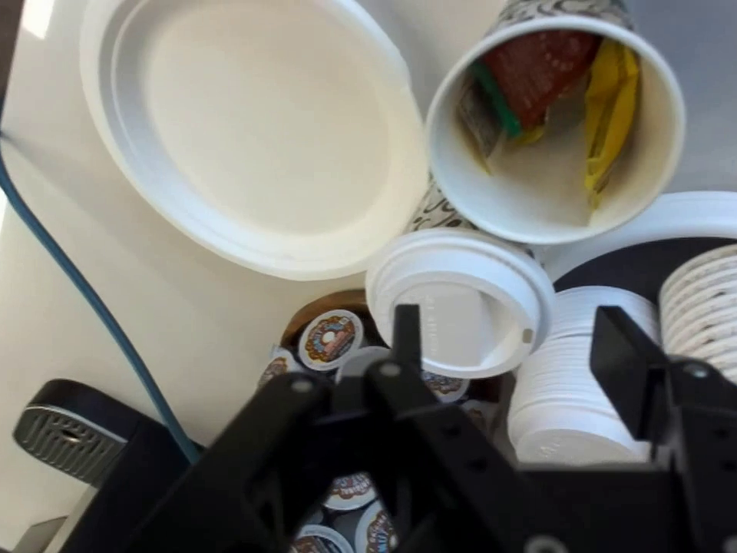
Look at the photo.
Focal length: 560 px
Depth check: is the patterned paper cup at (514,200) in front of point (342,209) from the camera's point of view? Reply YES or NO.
YES

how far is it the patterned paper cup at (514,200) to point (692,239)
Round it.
14 cm

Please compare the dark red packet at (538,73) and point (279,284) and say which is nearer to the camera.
the dark red packet at (538,73)

